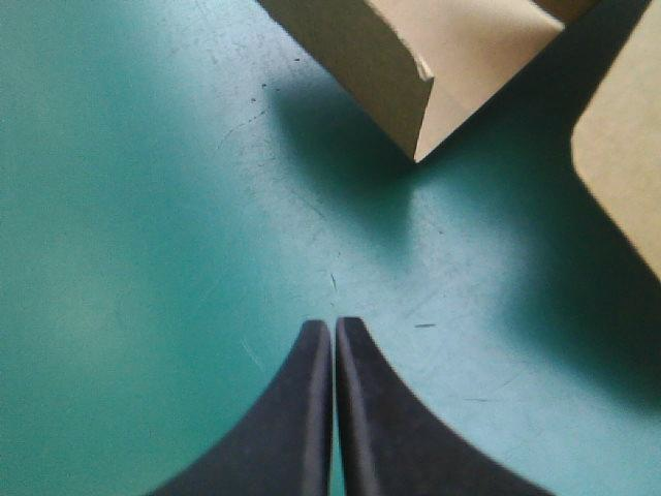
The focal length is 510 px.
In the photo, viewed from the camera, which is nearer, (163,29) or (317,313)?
(317,313)

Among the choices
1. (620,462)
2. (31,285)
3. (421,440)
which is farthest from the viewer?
(31,285)

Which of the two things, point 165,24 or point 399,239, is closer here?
point 399,239

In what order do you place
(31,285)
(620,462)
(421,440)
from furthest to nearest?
(31,285)
(620,462)
(421,440)

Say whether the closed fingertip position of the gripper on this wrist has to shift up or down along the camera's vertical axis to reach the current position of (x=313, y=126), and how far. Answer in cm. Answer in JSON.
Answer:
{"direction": "up", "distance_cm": 9.2}

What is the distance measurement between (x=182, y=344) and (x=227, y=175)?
0.104m

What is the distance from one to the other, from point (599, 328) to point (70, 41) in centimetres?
39.8

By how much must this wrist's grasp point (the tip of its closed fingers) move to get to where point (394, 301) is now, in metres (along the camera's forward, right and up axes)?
(0.141, 0.033, -0.009)

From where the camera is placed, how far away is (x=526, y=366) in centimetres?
23.9

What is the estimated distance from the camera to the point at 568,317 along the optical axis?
246 millimetres

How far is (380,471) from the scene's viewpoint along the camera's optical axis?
0.204 feet

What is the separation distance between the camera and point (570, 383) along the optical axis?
233 mm

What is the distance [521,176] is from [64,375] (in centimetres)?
26.6

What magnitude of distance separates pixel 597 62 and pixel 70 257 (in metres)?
0.335

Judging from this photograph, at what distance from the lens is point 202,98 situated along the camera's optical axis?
34.3 centimetres

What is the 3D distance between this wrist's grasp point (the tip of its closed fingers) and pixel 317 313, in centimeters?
14.4

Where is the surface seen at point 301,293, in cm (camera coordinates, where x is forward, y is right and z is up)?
(26.9, -1.4, -3.8)

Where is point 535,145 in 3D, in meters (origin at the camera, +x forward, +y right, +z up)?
(0.293, 0.119, 0.044)

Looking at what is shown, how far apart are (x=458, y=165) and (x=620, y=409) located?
14.3 cm

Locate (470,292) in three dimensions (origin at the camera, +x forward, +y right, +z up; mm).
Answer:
(258, 72, -36)

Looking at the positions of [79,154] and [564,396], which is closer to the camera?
[564,396]

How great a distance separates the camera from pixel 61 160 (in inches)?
13.15

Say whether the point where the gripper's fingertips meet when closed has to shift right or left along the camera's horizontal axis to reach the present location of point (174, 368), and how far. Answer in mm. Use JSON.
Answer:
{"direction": "left", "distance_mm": 79}

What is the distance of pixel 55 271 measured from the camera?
296 mm

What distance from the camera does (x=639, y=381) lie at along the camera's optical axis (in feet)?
0.753

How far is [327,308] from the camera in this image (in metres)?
0.264
